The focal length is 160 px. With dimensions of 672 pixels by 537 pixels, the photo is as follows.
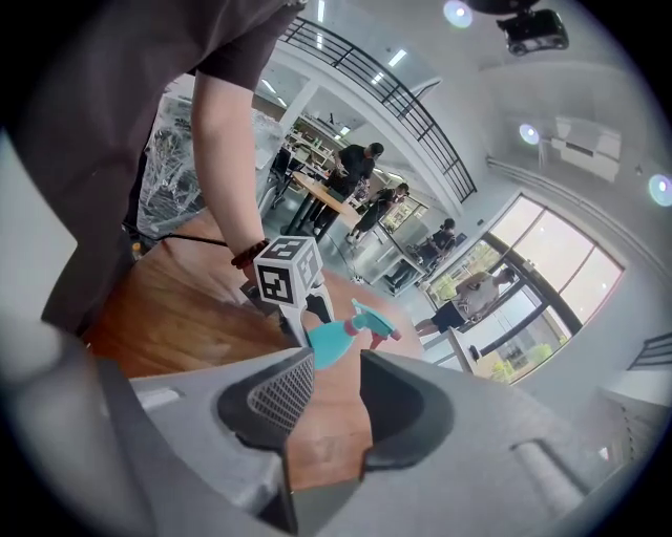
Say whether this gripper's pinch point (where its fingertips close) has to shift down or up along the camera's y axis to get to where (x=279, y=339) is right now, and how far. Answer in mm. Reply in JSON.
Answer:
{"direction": "down", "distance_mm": 91}

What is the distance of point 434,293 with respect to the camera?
158.49 inches

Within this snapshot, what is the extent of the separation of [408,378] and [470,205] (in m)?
5.42

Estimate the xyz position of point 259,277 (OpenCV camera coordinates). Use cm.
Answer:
(-10.3, 1.0, 19.9)

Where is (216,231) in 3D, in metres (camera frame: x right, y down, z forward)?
(-0.338, -0.108, 0.378)

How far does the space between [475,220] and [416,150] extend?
2.39 meters

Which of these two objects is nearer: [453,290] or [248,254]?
[248,254]

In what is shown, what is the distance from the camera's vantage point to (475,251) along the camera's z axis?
11.115 ft

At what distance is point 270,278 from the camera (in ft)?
0.64

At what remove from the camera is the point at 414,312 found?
2.89m

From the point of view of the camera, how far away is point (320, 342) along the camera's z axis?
256mm

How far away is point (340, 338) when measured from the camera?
258 mm

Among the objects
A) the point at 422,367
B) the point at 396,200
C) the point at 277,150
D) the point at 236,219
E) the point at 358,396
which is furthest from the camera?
the point at 396,200

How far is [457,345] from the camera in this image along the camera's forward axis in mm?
1011

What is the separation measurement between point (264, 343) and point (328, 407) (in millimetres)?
178

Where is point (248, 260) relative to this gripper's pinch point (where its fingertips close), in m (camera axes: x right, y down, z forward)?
(-0.139, -0.068, 0.134)

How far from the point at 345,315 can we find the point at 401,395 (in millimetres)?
412

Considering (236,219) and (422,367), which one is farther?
(236,219)

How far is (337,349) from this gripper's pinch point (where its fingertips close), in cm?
17.3

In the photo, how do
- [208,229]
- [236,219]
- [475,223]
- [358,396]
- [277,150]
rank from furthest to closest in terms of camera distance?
[475,223]
[277,150]
[208,229]
[358,396]
[236,219]

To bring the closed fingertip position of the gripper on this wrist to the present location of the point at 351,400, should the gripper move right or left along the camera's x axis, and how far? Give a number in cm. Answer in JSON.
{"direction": "right", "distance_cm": 3.7}

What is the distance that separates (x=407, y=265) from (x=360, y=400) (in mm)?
2792

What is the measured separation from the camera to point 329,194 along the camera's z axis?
1.66 metres

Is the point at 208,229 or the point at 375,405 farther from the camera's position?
the point at 208,229

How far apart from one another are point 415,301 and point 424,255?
128.5cm

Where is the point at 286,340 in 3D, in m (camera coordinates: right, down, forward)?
(-0.107, 0.149, 0.308)

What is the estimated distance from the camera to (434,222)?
434.6 cm
